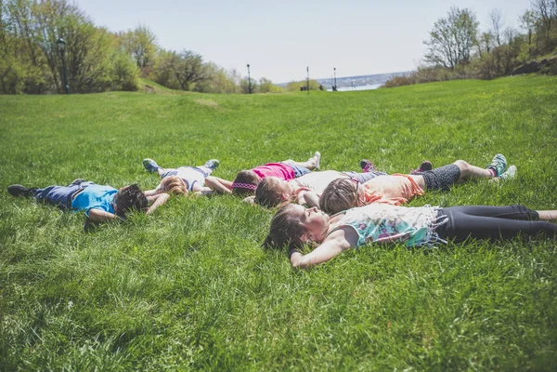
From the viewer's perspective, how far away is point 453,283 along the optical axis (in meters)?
2.47

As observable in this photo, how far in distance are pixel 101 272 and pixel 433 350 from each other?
2.66m

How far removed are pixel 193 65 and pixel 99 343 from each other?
67933 mm

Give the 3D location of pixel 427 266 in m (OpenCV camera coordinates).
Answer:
(1.22, 0.66, 2.77)

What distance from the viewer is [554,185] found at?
12.9 ft

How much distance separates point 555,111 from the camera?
26.5 feet

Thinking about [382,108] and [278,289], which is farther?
[382,108]

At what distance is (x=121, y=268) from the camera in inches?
121

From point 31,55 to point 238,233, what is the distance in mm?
57356

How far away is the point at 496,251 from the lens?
109 inches

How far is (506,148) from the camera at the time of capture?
6035 mm

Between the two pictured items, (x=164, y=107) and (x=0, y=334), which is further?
(x=164, y=107)

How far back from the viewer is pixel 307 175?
5.45 m

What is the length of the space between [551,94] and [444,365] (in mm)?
11769

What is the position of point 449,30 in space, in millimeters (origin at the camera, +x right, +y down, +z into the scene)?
(33496, -30410, 65875)

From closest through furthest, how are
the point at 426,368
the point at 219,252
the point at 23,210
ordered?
1. the point at 426,368
2. the point at 219,252
3. the point at 23,210

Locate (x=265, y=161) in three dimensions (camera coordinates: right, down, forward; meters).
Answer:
(-0.32, -0.58, 7.93)

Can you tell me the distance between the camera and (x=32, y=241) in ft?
12.8

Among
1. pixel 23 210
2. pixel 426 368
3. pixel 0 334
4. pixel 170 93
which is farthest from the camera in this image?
pixel 170 93

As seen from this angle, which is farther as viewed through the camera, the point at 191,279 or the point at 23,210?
the point at 23,210

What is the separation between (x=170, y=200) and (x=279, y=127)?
822cm

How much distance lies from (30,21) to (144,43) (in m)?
29.0

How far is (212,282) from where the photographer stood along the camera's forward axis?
285 cm
